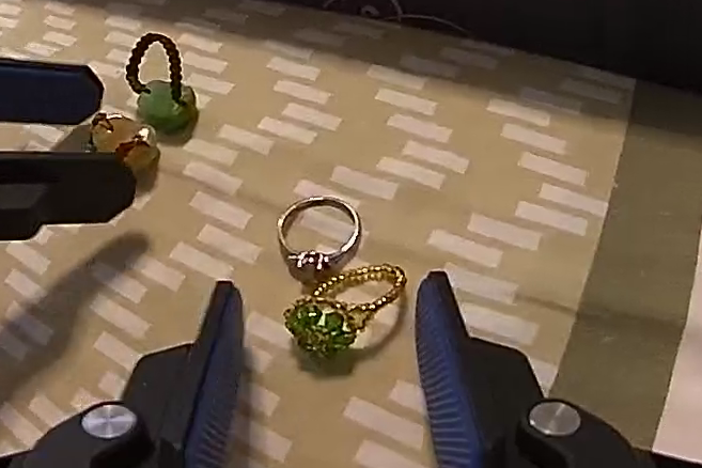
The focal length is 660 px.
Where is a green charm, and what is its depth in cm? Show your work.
Position in the image: (323, 326)
Edge pixels: (303, 298), (340, 353)
Apparent span = √((340 − 303)² + (353 − 298)²) = 66 px
True span ≈ 1.3 cm
Distance from the camera = focal length × true span / apparent span = 660 × 1.3 / 66 = 13.0 cm
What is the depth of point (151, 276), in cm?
14.6
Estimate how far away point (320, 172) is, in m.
0.16
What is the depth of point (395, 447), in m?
0.11
